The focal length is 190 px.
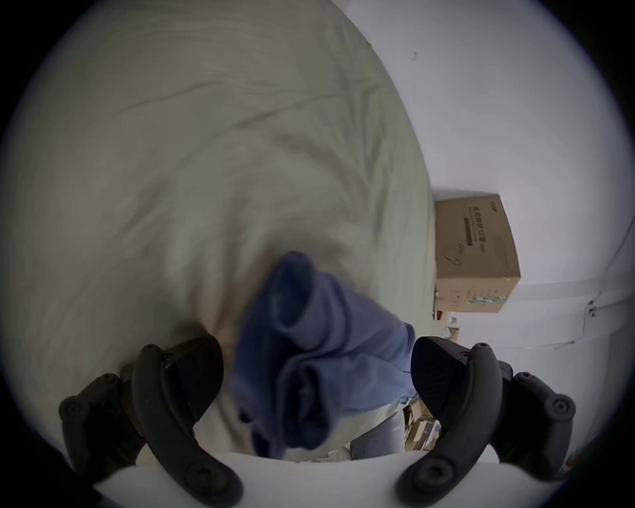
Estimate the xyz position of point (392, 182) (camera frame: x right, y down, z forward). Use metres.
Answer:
(0.123, -0.119, 0.280)

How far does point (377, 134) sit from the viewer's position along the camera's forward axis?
25.0 centimetres

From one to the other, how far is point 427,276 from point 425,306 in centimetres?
10.8

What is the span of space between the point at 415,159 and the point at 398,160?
0.958 feet

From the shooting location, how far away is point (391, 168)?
0.284m

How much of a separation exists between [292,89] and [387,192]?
0.193m

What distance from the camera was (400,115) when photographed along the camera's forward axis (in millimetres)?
454

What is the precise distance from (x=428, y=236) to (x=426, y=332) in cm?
42.6

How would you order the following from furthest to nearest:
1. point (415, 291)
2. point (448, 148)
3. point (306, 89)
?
point (448, 148), point (415, 291), point (306, 89)

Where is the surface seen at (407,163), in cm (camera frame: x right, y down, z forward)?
(22.9, -23.5, 41.0)

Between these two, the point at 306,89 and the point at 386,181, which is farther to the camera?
the point at 386,181

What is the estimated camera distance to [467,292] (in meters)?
0.846

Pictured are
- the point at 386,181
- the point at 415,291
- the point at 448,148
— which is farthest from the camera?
the point at 448,148

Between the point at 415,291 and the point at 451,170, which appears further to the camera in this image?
the point at 451,170

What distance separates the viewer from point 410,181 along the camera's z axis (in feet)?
1.355

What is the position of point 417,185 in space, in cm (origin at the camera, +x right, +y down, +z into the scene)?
(29.9, -21.0, 49.2)

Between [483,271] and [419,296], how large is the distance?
0.587 meters

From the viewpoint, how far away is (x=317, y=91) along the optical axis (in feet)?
0.455

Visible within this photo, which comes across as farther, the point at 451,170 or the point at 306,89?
the point at 451,170

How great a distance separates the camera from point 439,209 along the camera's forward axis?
1049 mm

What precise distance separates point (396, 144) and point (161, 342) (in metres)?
0.461

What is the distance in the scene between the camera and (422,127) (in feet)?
2.481

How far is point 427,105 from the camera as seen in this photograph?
0.637 metres
